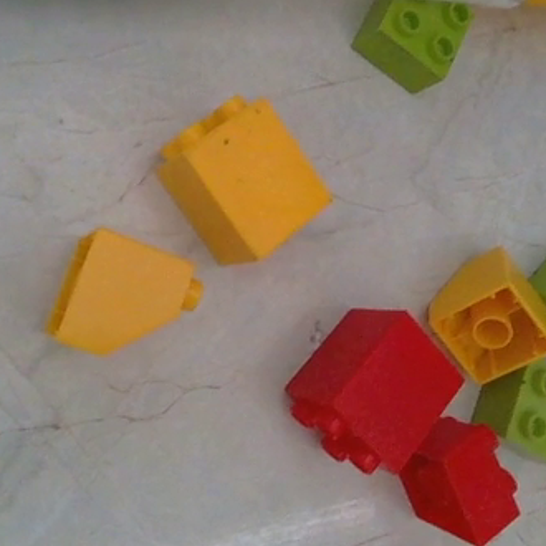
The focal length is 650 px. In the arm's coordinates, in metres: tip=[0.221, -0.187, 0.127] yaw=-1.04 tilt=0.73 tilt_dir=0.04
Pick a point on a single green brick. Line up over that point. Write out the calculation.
Single green brick: at (416, 37)
Spot straight below the gripper: (83, 387)
Error right in the picture ≈ 0.109 m
Error up in the picture ≈ 0.118 m
Picture right, in the arm's axes = (cos(yaw), sin(yaw)) = (cos(-1.04), sin(-1.04)) = (0.506, -0.862)
Picture up, in the arm's axes = (-sin(yaw), cos(yaw)) = (0.862, 0.506)
Move = error right × picture right + error up × picture up = 0.109 × (0.506, -0.862) + 0.118 × (0.862, 0.506) = (0.157, -0.034) m
Goal = tip + move = (0.221, -0.187) + (0.157, -0.034) = (0.378, -0.221) m
Length of the move = √(0.157² + (-0.034)²) = 0.161 m
Lined up to begin with (within 0.02 m)? 0.161 ≥ 0.02, so no
